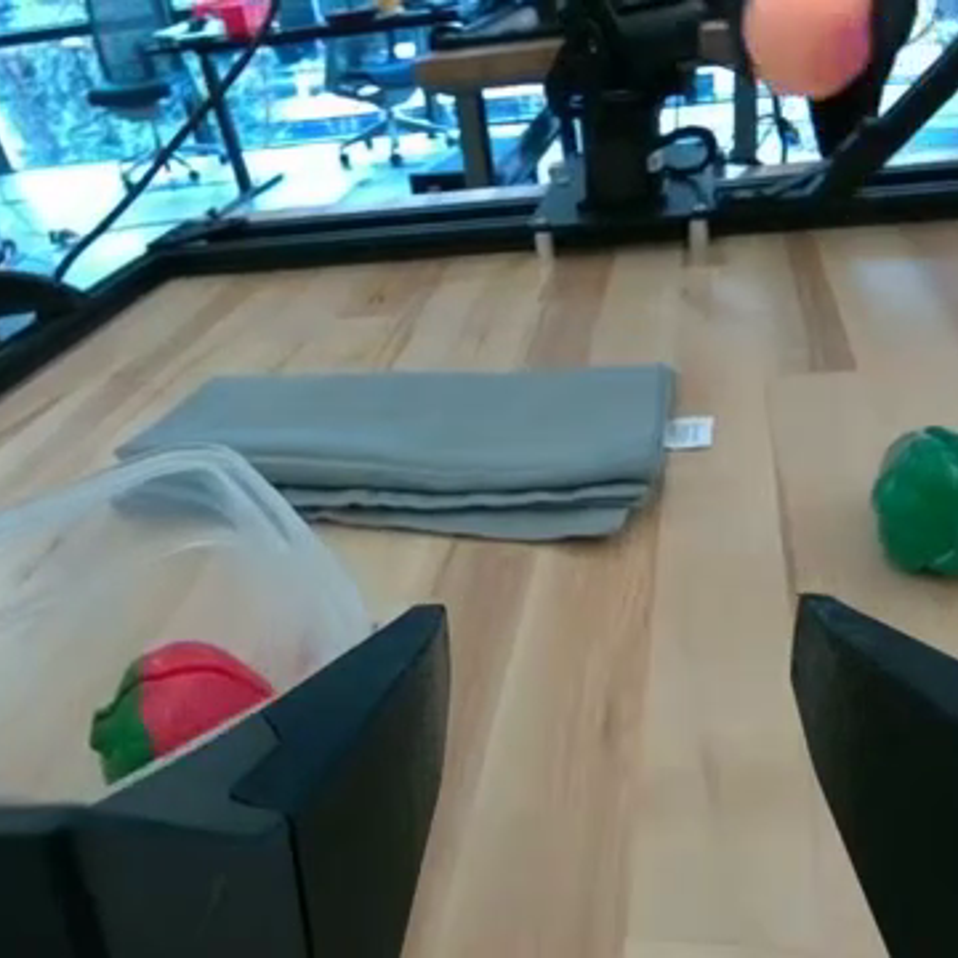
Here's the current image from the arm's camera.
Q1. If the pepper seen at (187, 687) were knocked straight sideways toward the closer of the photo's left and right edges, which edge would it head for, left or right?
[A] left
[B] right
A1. [A] left

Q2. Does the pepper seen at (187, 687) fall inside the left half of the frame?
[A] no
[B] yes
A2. [B] yes

